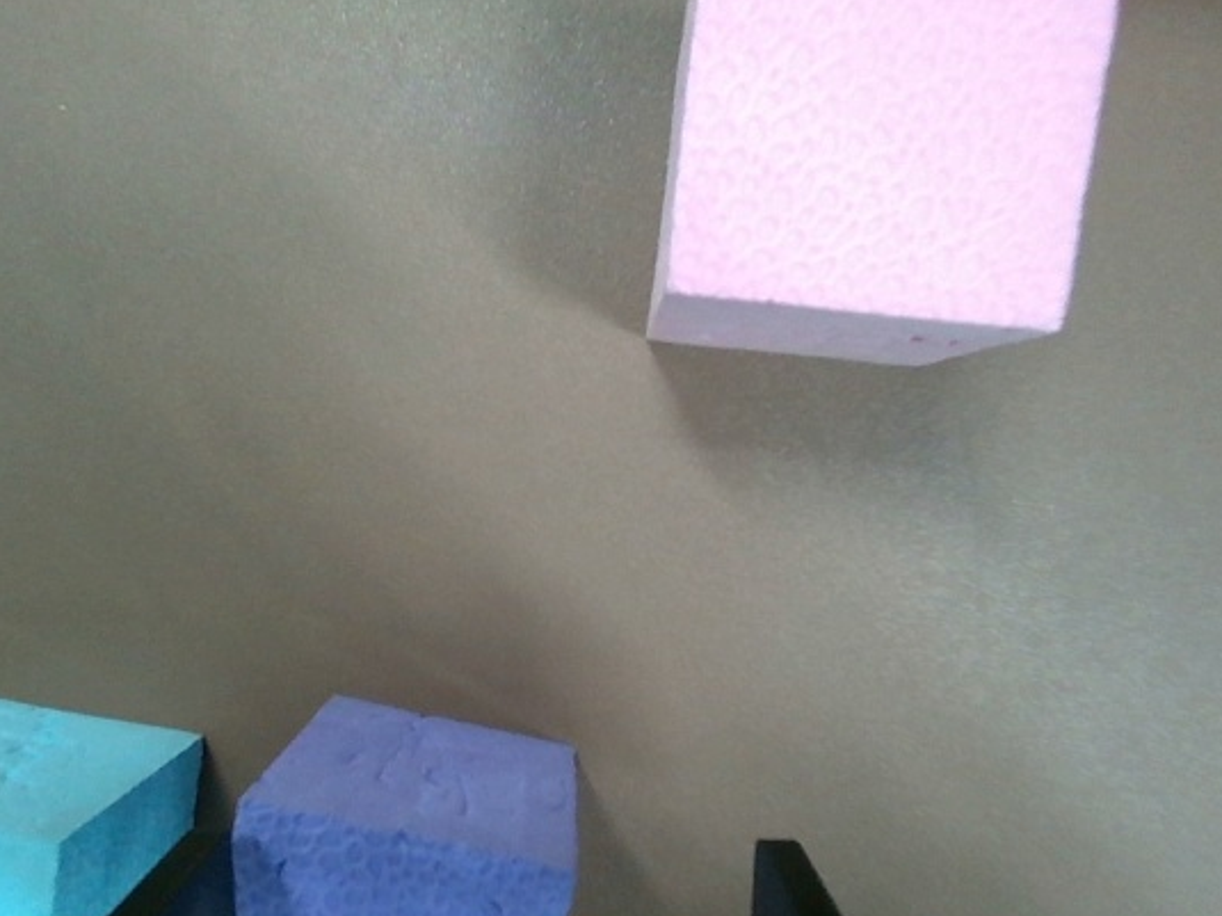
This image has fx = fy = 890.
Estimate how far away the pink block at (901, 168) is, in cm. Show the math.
Real size: about 6.1 cm
Opposite edges: (671, 145), (1089, 187)
Size in pixels = sqrt((1089 - 671)^2 + (187 - 145)^2) = 420 px
Distance = focal length * real size / size in pixels = 890 * 6.1 / 420 = 12.9 cm
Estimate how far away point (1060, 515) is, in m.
0.195
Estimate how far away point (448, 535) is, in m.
0.202
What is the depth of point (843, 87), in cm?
12.6
